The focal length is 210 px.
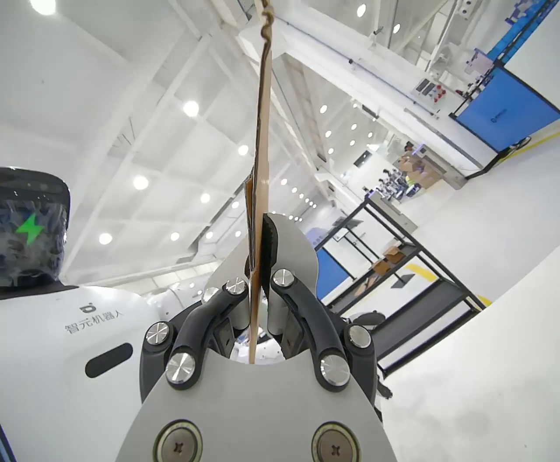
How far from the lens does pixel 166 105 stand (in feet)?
9.240

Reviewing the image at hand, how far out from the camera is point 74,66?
6.337 feet

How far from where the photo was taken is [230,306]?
0.261 ft

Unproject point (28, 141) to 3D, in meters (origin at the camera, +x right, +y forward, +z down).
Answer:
(-2.440, 2.091, -0.948)

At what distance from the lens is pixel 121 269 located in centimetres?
448.5

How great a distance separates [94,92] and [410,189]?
600.7 cm

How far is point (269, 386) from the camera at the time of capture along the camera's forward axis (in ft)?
0.192

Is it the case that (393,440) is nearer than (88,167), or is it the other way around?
(393,440)

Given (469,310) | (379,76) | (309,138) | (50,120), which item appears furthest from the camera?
(309,138)

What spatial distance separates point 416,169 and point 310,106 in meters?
2.683

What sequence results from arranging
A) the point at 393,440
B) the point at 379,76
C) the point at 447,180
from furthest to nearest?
the point at 447,180 > the point at 379,76 > the point at 393,440

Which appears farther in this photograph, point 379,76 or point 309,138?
point 309,138

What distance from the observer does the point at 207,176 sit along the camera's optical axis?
13.828 ft

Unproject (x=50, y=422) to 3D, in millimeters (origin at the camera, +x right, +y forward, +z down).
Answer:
(-225, 208, 206)

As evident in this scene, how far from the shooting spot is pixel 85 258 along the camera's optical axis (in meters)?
3.696

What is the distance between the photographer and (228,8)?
220.6cm

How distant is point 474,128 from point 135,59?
16.243 feet

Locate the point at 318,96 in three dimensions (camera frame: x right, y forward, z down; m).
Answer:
(1.106, 4.007, -2.642)

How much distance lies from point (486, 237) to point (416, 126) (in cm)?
237.0

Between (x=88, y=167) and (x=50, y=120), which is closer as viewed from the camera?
(x=50, y=120)

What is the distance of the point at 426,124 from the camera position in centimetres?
328.7

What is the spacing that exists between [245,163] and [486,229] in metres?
4.080

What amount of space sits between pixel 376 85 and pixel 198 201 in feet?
12.667
